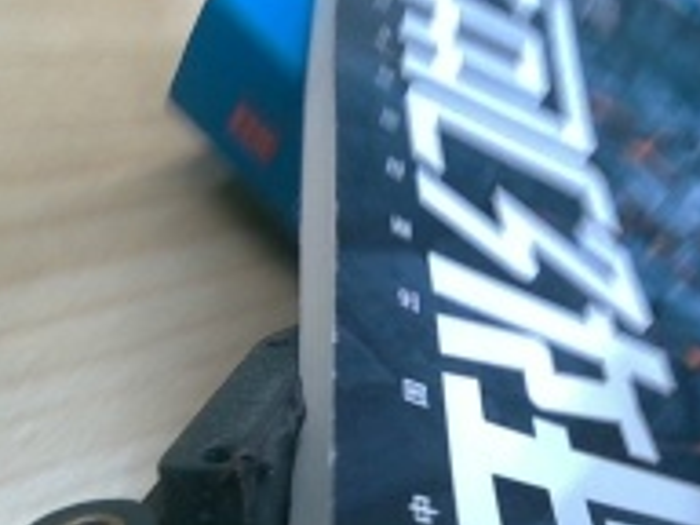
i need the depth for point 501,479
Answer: About 0.079 m.
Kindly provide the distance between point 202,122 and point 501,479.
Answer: About 0.103 m.
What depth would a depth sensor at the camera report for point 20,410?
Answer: About 0.138 m.
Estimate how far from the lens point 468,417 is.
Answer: About 0.083 m.
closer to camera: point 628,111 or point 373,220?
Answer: Point 373,220.
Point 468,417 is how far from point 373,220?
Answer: About 0.027 m.
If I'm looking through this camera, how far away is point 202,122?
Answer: About 0.160 m.
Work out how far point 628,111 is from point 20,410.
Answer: About 0.129 m.
